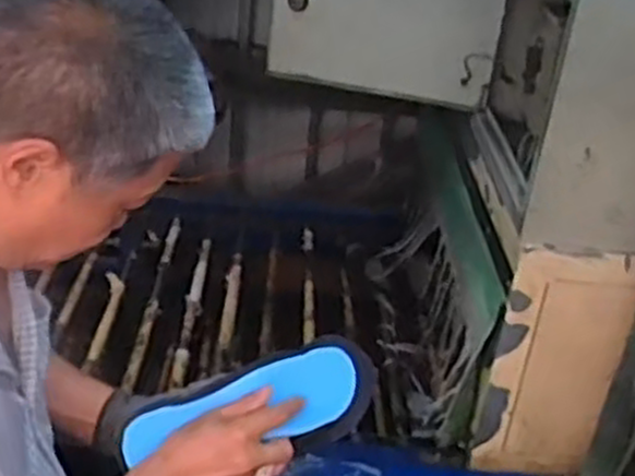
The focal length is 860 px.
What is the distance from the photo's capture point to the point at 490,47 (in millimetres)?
1428

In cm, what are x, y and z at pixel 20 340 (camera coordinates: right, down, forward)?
(-30.2, 10.3, 87.8)

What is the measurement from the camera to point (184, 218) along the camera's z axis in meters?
1.99

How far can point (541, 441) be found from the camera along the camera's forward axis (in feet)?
3.87

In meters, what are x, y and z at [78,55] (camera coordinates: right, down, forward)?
(-0.182, -0.140, 0.647)

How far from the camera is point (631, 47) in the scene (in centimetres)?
94.6

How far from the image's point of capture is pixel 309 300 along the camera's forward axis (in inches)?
66.08

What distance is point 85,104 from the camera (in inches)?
25.79

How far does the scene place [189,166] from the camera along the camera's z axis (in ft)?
8.22

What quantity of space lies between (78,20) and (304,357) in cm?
48.5

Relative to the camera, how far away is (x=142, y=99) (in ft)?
2.21

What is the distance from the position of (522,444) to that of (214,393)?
48.2cm

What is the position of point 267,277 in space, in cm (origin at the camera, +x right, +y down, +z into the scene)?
(-10.0, 7.8, 173.0)

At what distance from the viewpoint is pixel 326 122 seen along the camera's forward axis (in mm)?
2769

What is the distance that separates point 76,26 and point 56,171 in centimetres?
11.4
